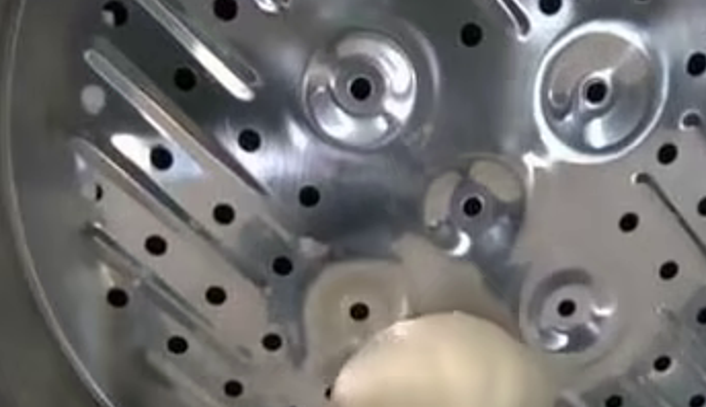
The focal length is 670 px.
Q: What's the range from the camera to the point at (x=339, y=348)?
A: around 0.230 m
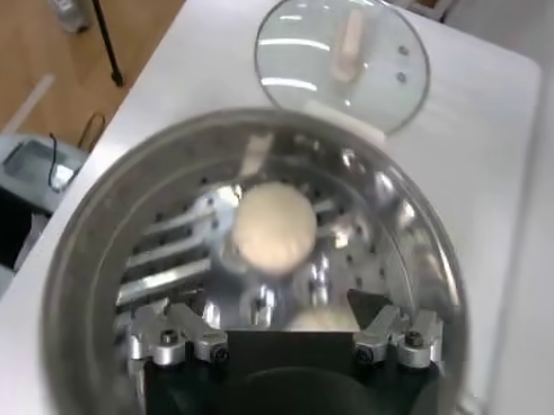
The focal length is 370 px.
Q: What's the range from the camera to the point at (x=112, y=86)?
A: around 1.382 m
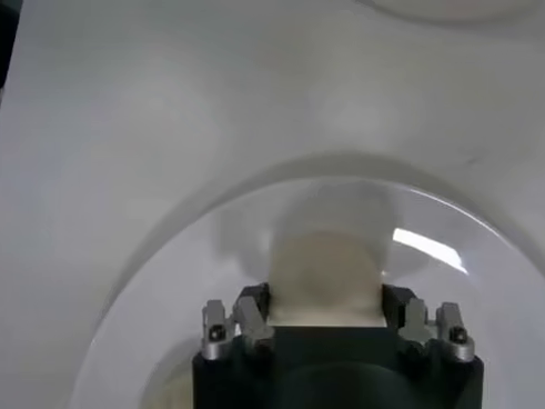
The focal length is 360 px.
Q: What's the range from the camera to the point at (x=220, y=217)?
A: around 0.227 m
